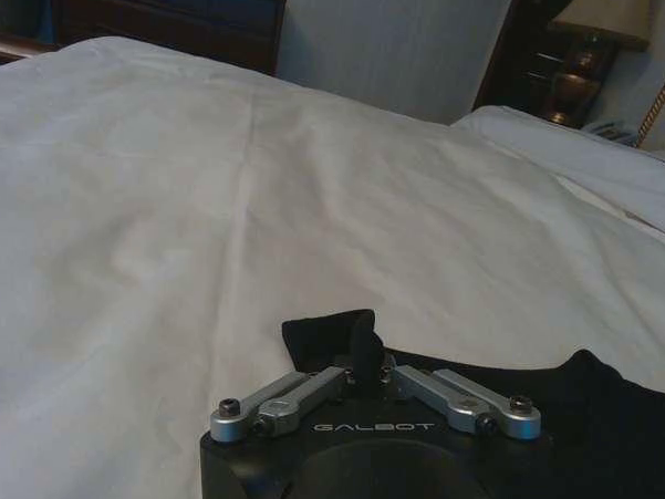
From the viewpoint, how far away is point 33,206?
0.31 m

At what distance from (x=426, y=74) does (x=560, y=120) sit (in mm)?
1328

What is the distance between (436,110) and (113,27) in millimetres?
2203

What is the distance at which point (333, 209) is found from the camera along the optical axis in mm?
439

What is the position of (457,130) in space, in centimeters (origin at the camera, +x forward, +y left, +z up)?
(134.0, -38.3, 36.6)

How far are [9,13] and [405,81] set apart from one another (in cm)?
236.7

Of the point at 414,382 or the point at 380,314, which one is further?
the point at 380,314

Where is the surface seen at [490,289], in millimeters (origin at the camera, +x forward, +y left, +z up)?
(363, -132, -33)

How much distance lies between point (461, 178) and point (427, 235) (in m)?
0.27

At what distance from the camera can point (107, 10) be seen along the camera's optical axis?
2282 millimetres

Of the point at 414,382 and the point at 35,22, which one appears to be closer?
the point at 414,382

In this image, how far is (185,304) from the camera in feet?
0.81

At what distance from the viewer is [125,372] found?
0.20 metres

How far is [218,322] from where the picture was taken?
0.782 feet

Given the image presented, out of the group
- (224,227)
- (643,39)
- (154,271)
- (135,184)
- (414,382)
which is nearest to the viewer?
(414,382)

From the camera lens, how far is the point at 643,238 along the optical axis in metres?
0.56

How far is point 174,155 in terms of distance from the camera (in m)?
0.46

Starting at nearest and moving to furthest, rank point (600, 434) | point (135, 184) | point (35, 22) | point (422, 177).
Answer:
point (600, 434) < point (135, 184) < point (422, 177) < point (35, 22)

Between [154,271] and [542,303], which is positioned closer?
[154,271]

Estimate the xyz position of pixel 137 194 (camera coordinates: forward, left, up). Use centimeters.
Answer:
(36.5, 16.2, 4.6)

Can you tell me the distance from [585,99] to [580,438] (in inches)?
89.16

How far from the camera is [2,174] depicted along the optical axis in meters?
0.34

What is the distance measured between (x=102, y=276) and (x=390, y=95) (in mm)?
3243
